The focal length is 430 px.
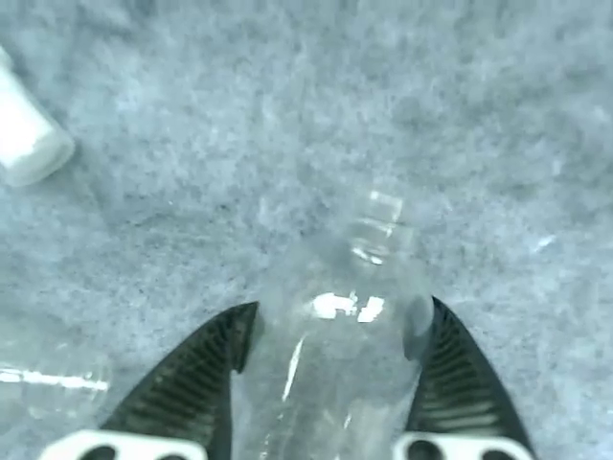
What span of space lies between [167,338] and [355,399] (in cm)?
6.0

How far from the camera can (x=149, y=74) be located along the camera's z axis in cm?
10.8

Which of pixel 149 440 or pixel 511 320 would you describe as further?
pixel 511 320

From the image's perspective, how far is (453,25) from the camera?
3.90 inches

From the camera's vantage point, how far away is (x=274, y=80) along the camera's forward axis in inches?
4.18

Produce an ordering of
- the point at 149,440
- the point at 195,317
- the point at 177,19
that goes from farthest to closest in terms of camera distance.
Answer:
the point at 195,317 → the point at 177,19 → the point at 149,440

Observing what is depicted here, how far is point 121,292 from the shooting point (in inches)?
5.12

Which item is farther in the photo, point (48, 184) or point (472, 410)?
point (48, 184)

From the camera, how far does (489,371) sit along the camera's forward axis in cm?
9.5

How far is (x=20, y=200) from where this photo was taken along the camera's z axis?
0.122 metres

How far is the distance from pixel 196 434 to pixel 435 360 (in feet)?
0.178

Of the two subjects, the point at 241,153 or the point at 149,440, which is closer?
the point at 149,440

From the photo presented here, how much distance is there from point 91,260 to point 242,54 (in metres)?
0.074

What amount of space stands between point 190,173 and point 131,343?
0.196 ft

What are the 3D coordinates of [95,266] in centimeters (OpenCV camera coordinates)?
(-6.5, 1.1, 12.8)

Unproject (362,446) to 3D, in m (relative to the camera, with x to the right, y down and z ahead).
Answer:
(0.013, 0.064, 0.129)

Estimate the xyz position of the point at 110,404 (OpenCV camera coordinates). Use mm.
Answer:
(-69, 58, 145)

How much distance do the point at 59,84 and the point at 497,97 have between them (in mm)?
109

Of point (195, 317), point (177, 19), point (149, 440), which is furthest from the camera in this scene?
point (195, 317)

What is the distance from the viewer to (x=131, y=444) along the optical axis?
71mm

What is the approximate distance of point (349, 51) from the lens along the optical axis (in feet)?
0.337

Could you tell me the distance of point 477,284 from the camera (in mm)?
119

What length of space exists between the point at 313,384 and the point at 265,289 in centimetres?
3.1
